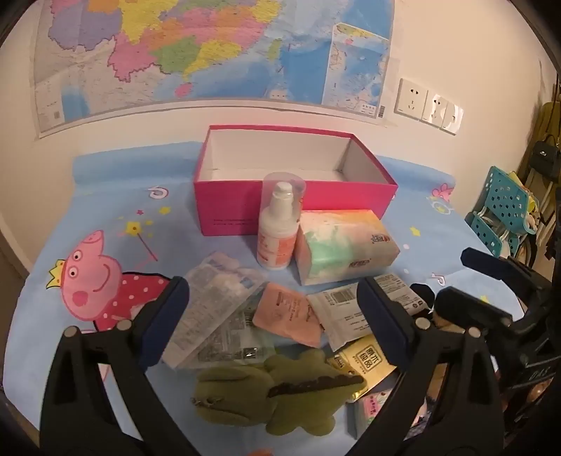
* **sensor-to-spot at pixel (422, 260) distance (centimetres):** 26.1
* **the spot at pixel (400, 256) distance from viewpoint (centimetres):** 26.9
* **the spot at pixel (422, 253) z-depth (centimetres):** 27.1
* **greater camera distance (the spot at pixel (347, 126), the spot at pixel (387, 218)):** spot at pixel (347, 126)
